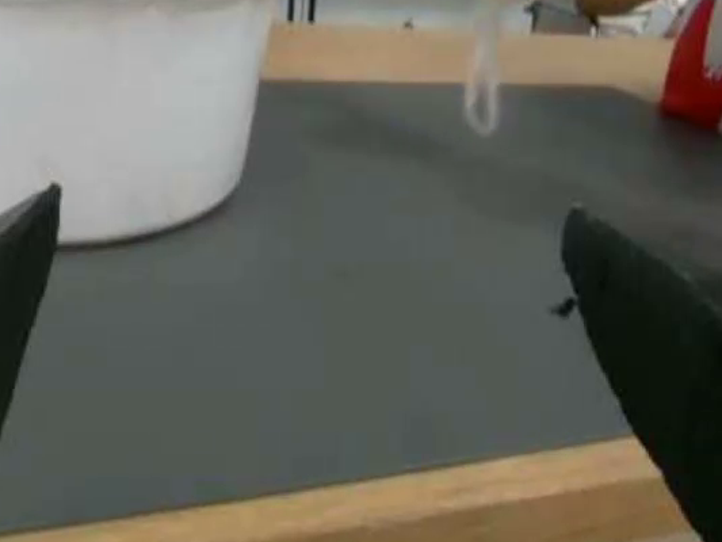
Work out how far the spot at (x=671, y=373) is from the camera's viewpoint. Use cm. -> Approximately 10.8 cm.
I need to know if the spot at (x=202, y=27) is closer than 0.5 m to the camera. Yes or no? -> yes
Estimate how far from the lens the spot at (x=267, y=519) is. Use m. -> About 0.203 m from the camera.
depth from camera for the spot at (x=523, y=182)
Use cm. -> 45.8 cm, roughly.
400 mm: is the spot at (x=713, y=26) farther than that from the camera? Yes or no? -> yes
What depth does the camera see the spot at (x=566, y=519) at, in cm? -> Looks like 24.1 cm.
